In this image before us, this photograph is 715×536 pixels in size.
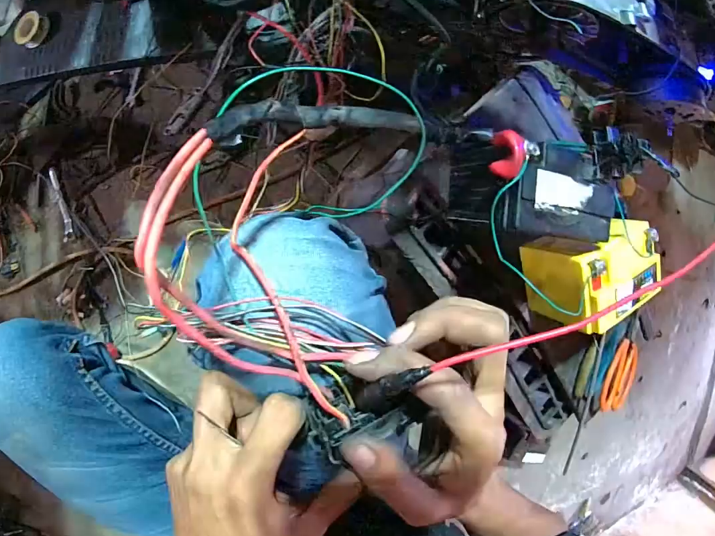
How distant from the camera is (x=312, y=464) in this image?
0.698ft

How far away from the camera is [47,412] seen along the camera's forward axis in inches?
8.31

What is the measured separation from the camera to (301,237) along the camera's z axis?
22.5 centimetres

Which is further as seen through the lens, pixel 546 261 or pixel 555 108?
pixel 555 108

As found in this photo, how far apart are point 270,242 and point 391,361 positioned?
9.4 centimetres

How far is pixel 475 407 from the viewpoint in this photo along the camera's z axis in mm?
179

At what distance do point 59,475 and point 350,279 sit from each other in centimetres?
26.7

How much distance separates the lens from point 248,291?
20.3cm

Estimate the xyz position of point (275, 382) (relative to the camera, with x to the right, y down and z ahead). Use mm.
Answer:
(-42, 61, 209)

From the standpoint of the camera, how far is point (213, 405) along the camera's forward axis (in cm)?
19.3

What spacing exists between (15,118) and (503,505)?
80.4cm

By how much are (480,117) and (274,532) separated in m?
0.371

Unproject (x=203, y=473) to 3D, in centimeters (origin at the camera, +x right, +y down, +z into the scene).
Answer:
(-7.4, 10.5, 17.9)

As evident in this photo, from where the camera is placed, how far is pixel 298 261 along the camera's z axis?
8.46 inches

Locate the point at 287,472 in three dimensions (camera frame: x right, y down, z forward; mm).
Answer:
(-36, 115, 208)

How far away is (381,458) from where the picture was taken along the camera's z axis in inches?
7.11

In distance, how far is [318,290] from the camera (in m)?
0.213

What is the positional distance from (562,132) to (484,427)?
13.86 inches

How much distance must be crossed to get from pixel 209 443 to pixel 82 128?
1.806 feet
